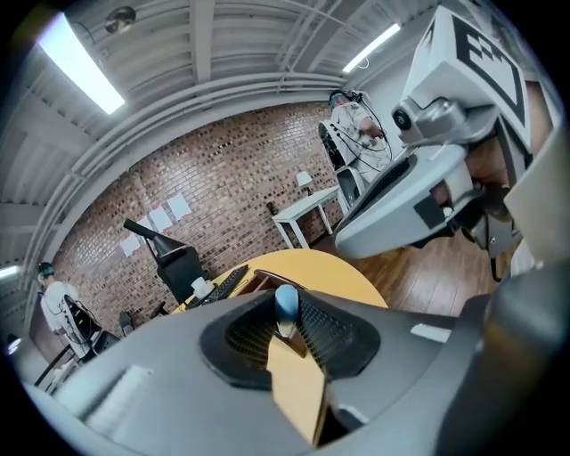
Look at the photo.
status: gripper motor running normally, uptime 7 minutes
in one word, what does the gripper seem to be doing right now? grasping
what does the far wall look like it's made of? brick
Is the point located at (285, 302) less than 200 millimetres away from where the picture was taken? Yes.
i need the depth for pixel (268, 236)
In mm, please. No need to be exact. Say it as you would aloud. One thousand nine hundred seven millimetres.
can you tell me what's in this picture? a fisheye view from a gripper over a yellow round table, in a room with a brick wall, long ceiling lights and a couple of people in the background.
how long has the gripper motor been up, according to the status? 7 minutes
